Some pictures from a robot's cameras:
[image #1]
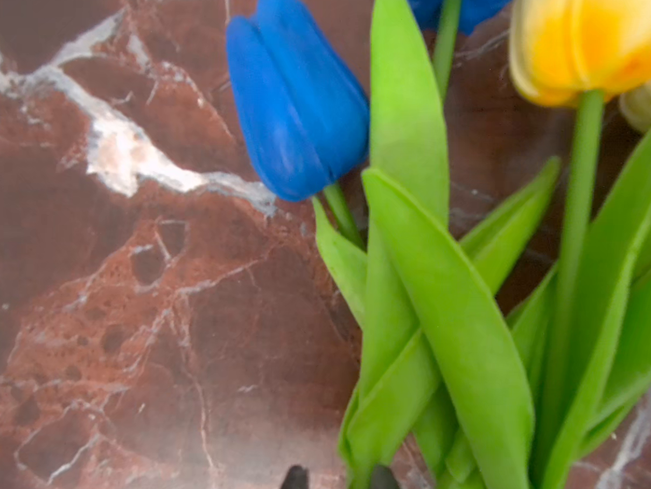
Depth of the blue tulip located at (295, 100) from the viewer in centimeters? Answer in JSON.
{"value_cm": 8.6}
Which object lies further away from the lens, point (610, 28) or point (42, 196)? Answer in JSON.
{"value": "point (42, 196)"}
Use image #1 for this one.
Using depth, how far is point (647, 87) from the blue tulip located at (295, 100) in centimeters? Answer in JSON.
{"value_cm": 9.0}
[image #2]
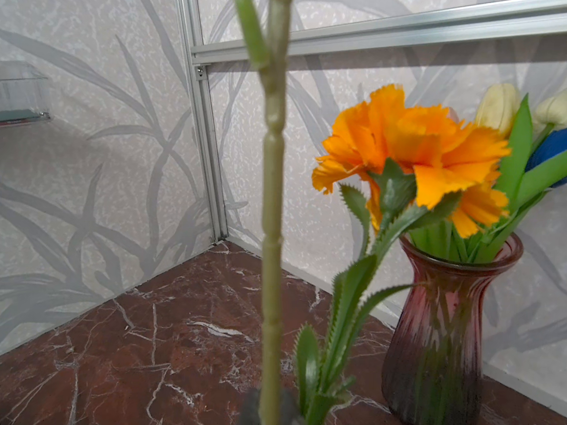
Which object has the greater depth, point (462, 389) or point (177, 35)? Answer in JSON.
{"value": "point (177, 35)"}
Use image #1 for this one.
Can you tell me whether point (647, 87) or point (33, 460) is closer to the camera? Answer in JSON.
{"value": "point (647, 87)"}
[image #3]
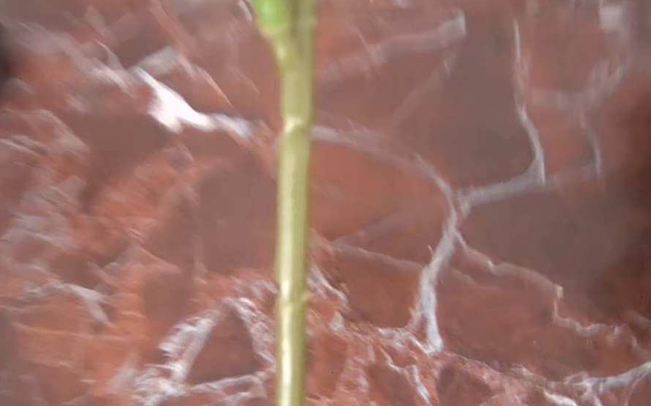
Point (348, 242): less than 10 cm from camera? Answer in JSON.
{"value": false}
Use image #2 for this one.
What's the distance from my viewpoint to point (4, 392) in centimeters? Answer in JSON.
{"value_cm": 42.4}
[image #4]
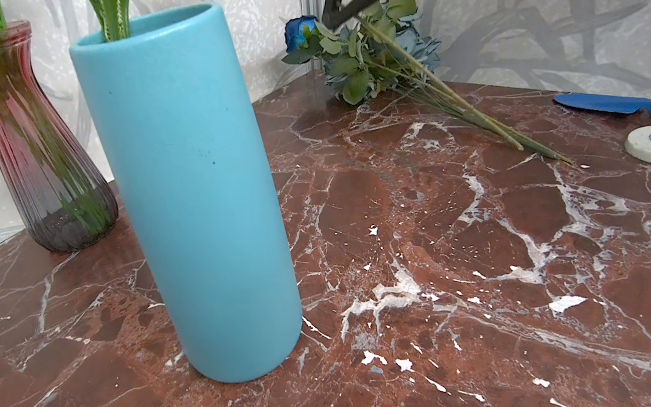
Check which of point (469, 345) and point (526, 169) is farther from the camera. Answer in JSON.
{"value": "point (526, 169)"}
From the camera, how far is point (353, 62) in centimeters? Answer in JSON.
{"value_cm": 60.1}
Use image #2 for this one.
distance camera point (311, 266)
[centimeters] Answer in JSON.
{"value_cm": 66.2}
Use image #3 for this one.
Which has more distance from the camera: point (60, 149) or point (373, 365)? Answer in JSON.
{"value": "point (60, 149)"}
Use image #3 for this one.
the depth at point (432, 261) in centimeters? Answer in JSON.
{"value_cm": 26.9}
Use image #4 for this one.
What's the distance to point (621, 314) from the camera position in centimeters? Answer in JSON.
{"value_cm": 28.7}
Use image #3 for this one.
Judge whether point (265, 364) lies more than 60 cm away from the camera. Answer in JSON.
{"value": false}
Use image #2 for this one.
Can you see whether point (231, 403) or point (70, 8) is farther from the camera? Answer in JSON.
{"value": "point (70, 8)"}
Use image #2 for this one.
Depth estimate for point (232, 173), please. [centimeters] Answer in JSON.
{"value_cm": 74.9}
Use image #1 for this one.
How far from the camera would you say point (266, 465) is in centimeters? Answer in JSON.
{"value_cm": 11.3}
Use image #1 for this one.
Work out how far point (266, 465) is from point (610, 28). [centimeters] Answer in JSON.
{"value_cm": 13.9}
